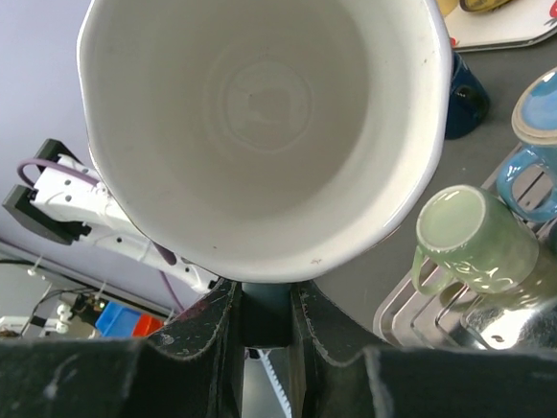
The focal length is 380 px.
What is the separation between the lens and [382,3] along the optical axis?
0.089m

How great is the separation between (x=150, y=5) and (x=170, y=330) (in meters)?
0.077

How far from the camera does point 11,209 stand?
1.347ft

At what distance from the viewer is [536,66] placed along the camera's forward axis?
477 millimetres

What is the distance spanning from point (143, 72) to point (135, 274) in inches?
32.96

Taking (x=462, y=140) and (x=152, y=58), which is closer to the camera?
(x=152, y=58)

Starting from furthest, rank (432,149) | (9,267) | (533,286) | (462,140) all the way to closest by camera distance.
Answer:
(9,267) > (462,140) > (533,286) > (432,149)

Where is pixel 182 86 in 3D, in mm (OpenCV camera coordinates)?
(-28, -36, 111)

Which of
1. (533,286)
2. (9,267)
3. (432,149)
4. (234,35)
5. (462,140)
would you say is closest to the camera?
(432,149)

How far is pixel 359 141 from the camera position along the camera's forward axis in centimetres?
11.4

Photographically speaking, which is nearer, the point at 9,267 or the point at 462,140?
the point at 462,140

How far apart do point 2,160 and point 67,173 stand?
0.416m

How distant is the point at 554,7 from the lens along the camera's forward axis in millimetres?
498

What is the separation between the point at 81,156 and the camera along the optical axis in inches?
29.02

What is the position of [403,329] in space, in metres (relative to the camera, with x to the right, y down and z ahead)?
(0.149, 0.143, 0.443)

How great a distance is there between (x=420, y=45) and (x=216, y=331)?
0.262 ft

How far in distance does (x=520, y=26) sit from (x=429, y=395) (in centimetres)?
65.9

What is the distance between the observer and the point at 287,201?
119 mm

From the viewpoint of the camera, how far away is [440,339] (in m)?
0.401

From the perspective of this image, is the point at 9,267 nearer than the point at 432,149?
No

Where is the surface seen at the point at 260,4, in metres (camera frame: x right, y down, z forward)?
(-0.005, -0.056, 0.103)

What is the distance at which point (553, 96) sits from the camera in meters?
0.303

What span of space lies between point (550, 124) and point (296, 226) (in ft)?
0.938
